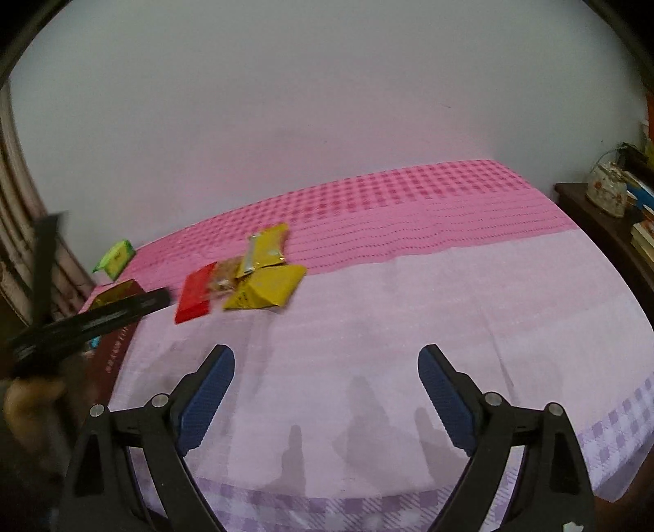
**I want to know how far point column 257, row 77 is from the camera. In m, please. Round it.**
0.37 metres.

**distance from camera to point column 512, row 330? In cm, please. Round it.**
18 centimetres.

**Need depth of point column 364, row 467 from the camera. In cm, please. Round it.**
14 centimetres.

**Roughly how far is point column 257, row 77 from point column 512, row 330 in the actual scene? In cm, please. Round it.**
57 centimetres.

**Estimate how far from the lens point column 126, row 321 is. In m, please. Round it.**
0.14 metres.

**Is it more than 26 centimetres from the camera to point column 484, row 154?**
Yes.

